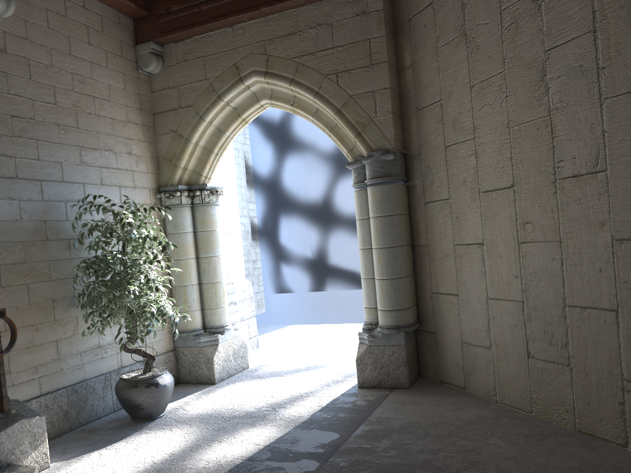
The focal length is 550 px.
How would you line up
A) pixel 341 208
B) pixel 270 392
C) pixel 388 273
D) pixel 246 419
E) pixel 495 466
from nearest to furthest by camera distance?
pixel 495 466 < pixel 246 419 < pixel 388 273 < pixel 270 392 < pixel 341 208

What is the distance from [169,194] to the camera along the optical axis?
4.73m

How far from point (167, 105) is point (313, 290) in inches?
105

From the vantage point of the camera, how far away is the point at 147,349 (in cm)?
451

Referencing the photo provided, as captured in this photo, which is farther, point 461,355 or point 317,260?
point 317,260

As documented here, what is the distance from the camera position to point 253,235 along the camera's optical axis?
6.60 meters

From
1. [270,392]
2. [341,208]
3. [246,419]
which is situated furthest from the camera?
[341,208]

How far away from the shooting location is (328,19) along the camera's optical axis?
409 centimetres

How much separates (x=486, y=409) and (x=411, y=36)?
2.67 meters

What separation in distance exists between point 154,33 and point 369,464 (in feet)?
12.4

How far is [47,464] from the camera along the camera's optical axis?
3090mm

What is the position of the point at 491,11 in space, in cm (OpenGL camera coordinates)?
(104, 148, -322)

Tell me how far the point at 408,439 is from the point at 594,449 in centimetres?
93

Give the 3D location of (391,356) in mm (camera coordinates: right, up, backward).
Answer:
(564, -705, -4049)

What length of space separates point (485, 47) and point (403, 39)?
95cm

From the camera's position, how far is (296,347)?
19.7 ft

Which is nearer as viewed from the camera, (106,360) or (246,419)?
(246,419)

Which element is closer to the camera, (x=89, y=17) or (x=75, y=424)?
(x=75, y=424)

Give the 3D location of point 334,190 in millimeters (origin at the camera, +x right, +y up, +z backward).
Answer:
(212, 804, -6155)

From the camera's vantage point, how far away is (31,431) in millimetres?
3006

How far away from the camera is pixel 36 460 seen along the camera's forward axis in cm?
302

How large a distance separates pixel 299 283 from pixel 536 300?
8147mm

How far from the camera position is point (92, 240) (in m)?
3.99
